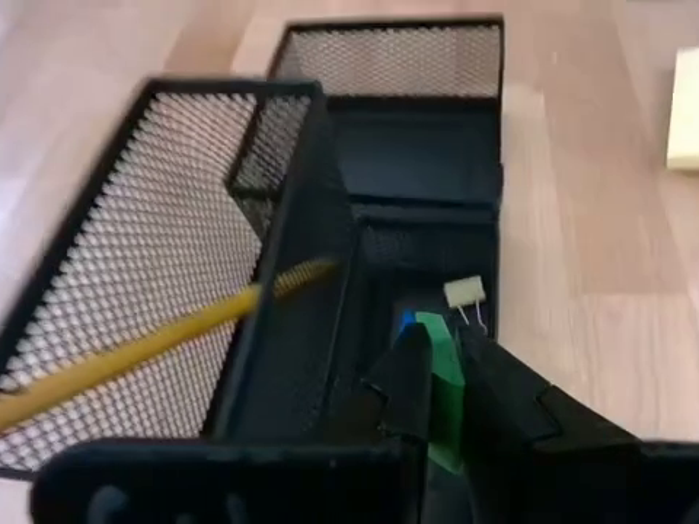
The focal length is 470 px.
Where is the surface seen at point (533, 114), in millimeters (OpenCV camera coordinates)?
(100, -80, 246)

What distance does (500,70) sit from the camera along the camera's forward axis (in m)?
0.221

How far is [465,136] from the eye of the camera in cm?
24.0

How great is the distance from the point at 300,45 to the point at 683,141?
0.192 m

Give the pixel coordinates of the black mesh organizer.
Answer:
(363, 189)

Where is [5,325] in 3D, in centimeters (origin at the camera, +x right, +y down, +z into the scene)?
(-7.0, 1.3, 10.3)

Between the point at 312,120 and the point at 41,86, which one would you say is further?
the point at 41,86

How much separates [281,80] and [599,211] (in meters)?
0.155

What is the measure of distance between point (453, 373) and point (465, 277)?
0.112 metres

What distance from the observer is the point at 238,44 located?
1.072 feet

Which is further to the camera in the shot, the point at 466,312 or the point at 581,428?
the point at 466,312

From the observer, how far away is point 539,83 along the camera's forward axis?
10.12 inches

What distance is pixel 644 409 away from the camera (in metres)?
0.161

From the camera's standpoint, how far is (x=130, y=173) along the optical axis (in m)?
0.137

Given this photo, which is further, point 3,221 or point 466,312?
point 3,221

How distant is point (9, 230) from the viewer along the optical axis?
0.892 feet

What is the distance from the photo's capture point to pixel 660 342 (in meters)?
0.172

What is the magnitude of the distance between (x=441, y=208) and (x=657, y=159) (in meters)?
0.129
